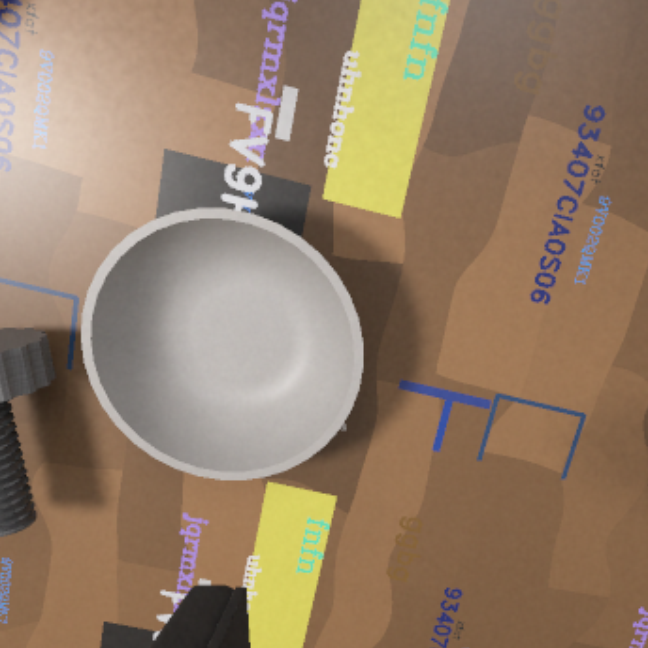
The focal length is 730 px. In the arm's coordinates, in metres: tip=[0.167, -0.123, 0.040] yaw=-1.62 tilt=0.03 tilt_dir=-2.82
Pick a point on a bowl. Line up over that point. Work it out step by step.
Bowl: pixel (221, 343)
Spot straight below the gripper: (445, 390)
Gap right in the image ~ -0.077 m
Gap up in the image ~ 0.017 m
Image right, in the arm's axes = (cos(yaw), sin(yaw)) = (cos(-1.62), sin(-1.62)) = (-0.049, -0.999)
Image up, in the arm's axes = (-sin(yaw), cos(yaw)) = (0.999, -0.049)
Move = gap right * image right + gap up * image up = -0.077 * (-0.049, -0.999) + 0.017 * (0.999, -0.049) = (0.021, 0.076) m
Target = tip + move = (0.167, -0.123) + (0.021, 0.076) = (0.188, -0.047) m
Distance to move = sqrt(0.021**2 + 0.076**2) = 0.079 m
Lined up to begin with (within 0.02 m)? 0.079 >= 0.02, so no
